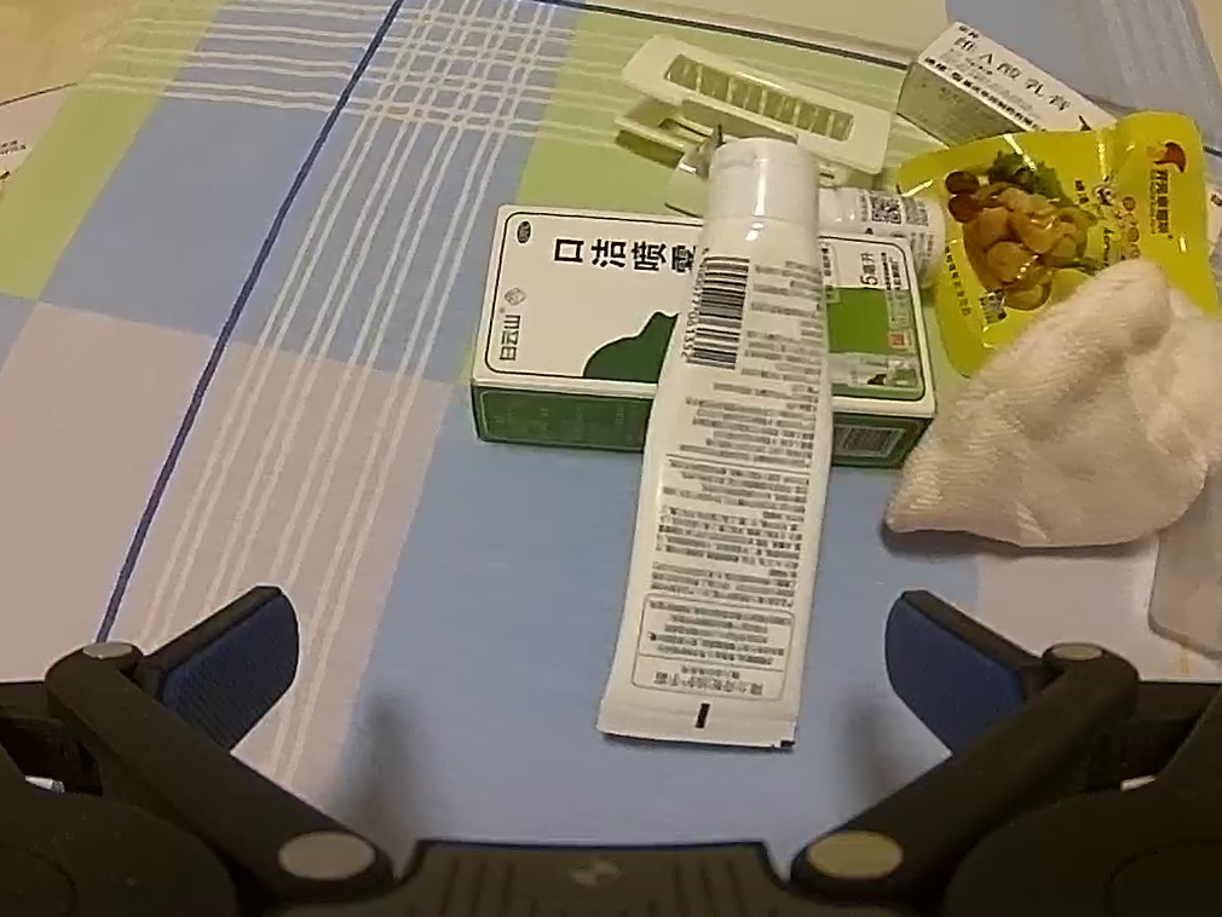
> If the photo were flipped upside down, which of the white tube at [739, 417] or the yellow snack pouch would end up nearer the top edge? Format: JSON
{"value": "the white tube"}
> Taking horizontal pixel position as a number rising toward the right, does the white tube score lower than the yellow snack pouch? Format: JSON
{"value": "yes"}
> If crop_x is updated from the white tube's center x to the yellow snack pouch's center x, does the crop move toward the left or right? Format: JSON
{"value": "right"}
